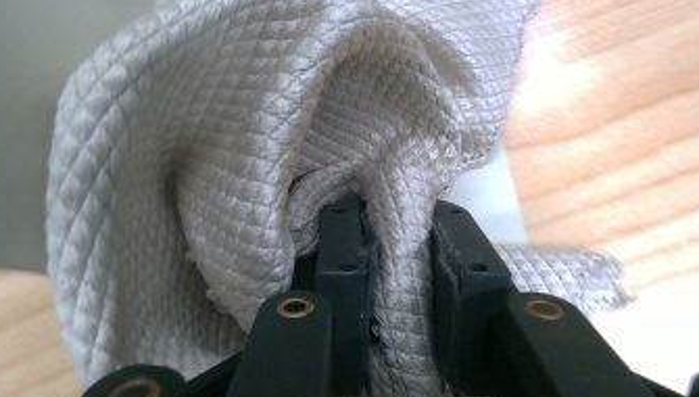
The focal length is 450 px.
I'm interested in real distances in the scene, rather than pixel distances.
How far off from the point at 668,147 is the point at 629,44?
0.100ft

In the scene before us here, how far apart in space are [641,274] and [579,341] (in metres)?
0.066

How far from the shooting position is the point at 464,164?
0.100 metres

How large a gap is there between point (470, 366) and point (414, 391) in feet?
0.049

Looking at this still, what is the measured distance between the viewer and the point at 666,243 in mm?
116

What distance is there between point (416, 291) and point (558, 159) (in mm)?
60

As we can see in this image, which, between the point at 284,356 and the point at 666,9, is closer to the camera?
the point at 284,356

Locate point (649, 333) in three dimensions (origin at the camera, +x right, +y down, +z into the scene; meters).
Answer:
(0.075, 0.034, 0.112)

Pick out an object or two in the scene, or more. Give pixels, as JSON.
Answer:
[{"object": "cloth", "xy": [220, 157]}]

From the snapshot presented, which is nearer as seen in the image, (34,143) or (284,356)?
(284,356)

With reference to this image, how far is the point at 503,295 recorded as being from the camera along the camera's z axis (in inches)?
2.94

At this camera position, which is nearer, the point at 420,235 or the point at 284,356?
the point at 284,356

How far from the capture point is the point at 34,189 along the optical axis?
4.69 inches

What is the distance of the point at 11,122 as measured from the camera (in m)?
0.122

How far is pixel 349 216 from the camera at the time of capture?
96 millimetres

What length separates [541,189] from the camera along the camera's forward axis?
119 millimetres

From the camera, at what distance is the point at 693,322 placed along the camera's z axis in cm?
11.2

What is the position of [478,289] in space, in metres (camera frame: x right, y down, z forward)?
(0.021, 0.015, 0.075)
